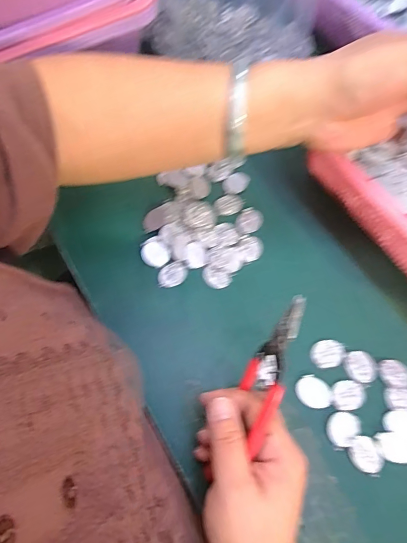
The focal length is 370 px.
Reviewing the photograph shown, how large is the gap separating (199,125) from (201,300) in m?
0.163

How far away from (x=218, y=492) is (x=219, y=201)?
25.6cm

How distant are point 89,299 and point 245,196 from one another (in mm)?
189

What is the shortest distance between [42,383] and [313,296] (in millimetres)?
251

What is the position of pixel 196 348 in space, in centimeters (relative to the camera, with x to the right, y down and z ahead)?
(-0.8, 6.7, 33.3)

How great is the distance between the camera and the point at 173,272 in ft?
1.160

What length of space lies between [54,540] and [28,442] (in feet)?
0.150

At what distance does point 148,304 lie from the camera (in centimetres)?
34.1

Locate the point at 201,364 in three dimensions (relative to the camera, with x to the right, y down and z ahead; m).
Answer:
(-0.004, 0.079, 0.328)

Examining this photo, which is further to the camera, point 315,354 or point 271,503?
point 315,354

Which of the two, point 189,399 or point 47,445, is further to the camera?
point 189,399

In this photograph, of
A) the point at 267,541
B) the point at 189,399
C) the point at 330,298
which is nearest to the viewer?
the point at 267,541

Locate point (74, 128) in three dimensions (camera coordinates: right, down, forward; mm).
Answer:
(-86, -95, 232)

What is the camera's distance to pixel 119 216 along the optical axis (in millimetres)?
369

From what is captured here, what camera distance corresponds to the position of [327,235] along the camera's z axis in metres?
0.379

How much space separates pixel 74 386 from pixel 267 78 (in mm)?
220

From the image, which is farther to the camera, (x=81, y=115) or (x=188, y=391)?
(x=188, y=391)

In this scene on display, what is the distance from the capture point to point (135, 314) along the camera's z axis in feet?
1.102

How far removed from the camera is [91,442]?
206 millimetres

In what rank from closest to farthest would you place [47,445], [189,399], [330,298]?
[47,445] → [189,399] → [330,298]

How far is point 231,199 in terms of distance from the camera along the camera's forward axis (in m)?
0.387

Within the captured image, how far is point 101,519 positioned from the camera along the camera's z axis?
0.190 m

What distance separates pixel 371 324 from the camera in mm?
351
